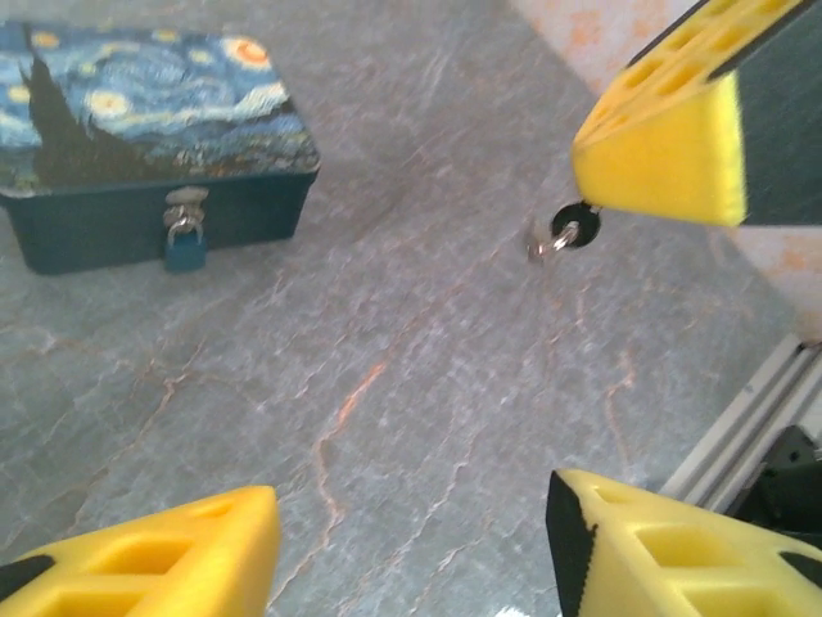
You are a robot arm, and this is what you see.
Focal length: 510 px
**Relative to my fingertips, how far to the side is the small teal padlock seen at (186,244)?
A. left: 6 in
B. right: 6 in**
A

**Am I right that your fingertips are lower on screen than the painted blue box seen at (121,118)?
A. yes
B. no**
A

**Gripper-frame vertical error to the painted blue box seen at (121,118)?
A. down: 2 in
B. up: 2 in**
B

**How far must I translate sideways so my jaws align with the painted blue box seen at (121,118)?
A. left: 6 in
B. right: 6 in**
A

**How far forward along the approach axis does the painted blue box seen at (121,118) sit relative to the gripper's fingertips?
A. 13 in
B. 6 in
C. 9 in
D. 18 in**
C

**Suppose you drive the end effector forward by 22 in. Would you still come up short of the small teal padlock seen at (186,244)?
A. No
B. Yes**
A

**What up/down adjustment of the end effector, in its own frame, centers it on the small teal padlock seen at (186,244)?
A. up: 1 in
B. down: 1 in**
B

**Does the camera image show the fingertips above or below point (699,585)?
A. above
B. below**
A

